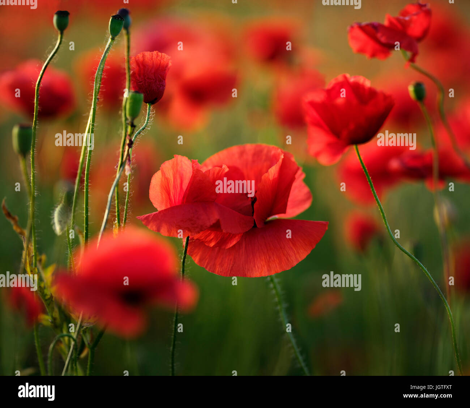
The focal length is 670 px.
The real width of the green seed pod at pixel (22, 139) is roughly 9 mm.
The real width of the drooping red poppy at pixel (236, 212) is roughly 78 mm.
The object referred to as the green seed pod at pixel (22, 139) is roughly 14 mm long.
